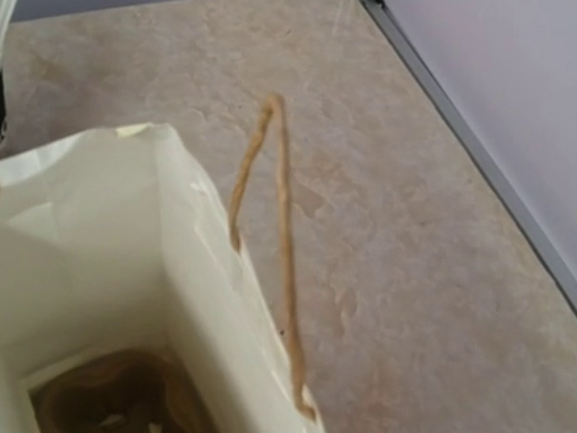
Of the point at (62, 365) and the point at (295, 299), the lower depth value goes to the point at (62, 365).
The camera's distance to the cardboard cup carrier at (113, 423) comes out to 0.470 m.
Checking the point at (136, 296) against the point at (132, 111), the farther from the camera turns out to be the point at (132, 111).
Relative to the camera, the point at (561, 421) sits at a depth of 0.521 m.
